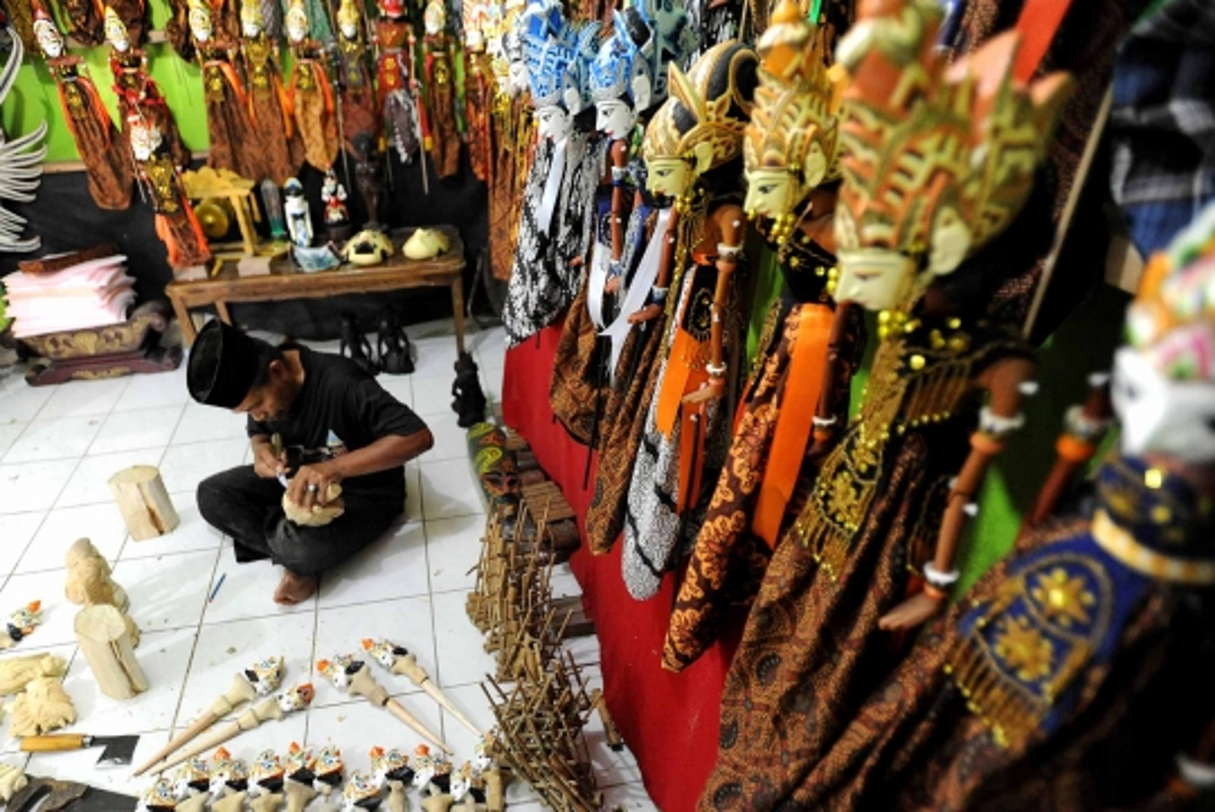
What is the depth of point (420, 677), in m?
1.895
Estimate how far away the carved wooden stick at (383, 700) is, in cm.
182.6
